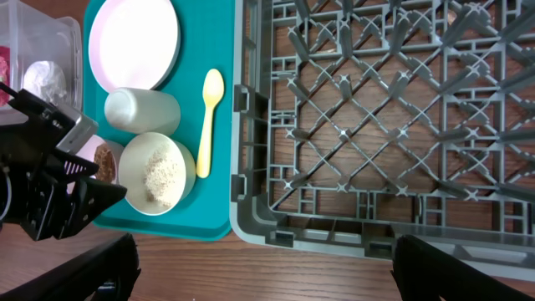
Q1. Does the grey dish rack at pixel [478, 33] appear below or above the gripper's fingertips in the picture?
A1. above

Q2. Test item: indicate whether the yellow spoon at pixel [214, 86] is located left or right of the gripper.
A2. left

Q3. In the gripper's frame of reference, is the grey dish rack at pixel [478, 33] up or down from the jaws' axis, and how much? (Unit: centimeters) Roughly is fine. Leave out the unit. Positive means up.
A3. 6

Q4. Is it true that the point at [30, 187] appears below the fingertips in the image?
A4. no

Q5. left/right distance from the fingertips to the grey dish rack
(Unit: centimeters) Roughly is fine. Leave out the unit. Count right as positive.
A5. 23

